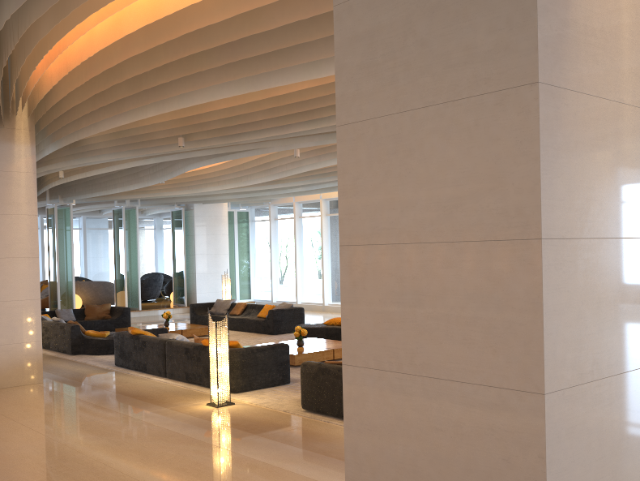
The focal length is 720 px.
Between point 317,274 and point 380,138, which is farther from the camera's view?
point 317,274

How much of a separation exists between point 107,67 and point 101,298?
17660mm

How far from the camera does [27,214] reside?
10981mm

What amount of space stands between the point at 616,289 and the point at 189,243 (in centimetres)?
2137

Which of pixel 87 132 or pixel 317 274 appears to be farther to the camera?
pixel 317 274

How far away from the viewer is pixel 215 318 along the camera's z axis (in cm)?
1806

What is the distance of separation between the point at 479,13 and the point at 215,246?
2136 centimetres

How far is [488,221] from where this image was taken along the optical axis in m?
3.02

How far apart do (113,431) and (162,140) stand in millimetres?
5215

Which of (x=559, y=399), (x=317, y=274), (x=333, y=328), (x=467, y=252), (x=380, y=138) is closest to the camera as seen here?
(x=559, y=399)

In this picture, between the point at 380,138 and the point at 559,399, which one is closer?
the point at 559,399

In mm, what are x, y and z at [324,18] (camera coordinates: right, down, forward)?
(42, -1878, 6169)

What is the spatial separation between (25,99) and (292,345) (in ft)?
18.5

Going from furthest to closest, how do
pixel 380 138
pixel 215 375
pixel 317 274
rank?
pixel 317 274, pixel 215 375, pixel 380 138

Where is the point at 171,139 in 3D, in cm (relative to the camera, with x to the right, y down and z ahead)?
(-229, -156, 1143)

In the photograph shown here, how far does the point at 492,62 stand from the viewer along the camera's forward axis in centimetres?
301

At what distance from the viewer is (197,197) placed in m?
22.1

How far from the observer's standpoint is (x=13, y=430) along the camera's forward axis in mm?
8007

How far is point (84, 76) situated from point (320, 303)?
1501cm

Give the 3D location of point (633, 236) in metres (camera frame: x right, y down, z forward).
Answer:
(1.48, -0.02, 3.29)

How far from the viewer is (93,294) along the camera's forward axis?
24369 millimetres

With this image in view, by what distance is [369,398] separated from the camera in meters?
3.61

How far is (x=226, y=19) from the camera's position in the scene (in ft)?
21.7
